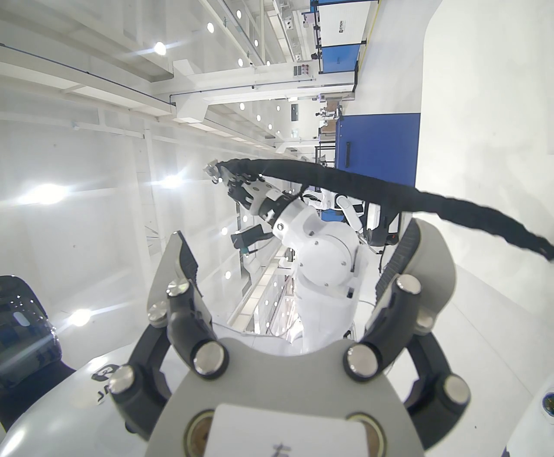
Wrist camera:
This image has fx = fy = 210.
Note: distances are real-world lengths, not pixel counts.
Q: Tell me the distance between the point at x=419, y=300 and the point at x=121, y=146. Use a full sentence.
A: The distance from the point at x=419, y=300 to the point at x=121, y=146 is 4.06m.
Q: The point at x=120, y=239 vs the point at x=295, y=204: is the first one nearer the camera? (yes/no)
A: no
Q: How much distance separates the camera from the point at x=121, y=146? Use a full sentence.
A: The point at x=121, y=146 sits 3.09m from the camera.
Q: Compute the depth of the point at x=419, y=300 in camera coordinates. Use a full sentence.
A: The range from the camera to the point at x=419, y=300 is 0.07m.
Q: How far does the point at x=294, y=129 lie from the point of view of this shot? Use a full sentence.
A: As far as I can tell, the point at x=294, y=129 is 6.43m from the camera.
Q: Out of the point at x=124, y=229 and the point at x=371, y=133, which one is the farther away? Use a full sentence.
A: Of the point at x=124, y=229 and the point at x=371, y=133, the one with the larger depth is the point at x=124, y=229.
